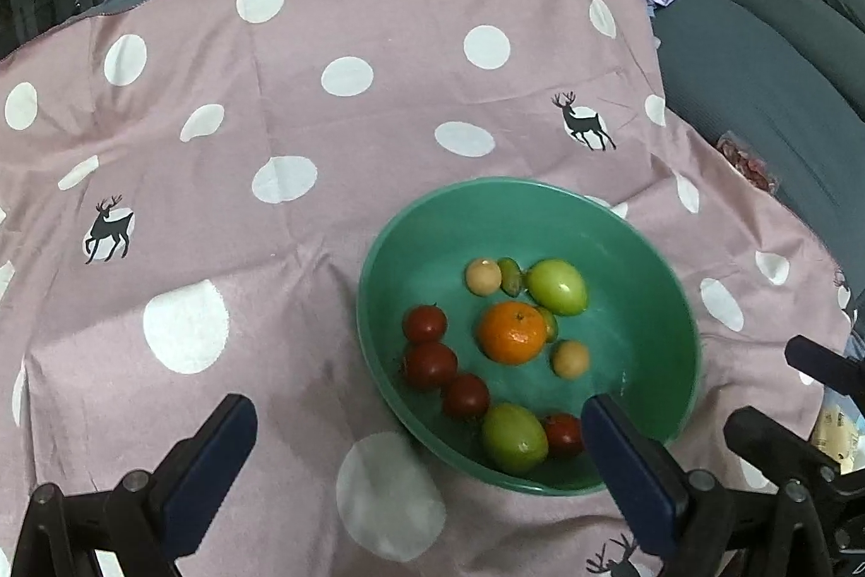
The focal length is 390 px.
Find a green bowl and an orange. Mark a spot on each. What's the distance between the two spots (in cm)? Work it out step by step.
Green bowl: pixel (637, 326), depth ~ 25.3 cm
Orange: pixel (511, 328), depth ~ 23.8 cm
Offset in the image plane ~ 10.3 cm
Depth offset = 25.3 - 23.8 = 1.5 cm
Distance = sqrt(offset in the image plane**2 + depth offset**2) = sqrt(10.3**2 + 1.5**2) = 10.4 cm
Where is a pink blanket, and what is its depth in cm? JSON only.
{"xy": [223, 141], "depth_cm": 38.6}
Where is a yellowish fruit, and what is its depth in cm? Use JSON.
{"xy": [571, 358], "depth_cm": 24.5}
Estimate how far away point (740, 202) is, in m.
0.44
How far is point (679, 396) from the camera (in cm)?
18.1
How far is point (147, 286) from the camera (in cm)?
26.6
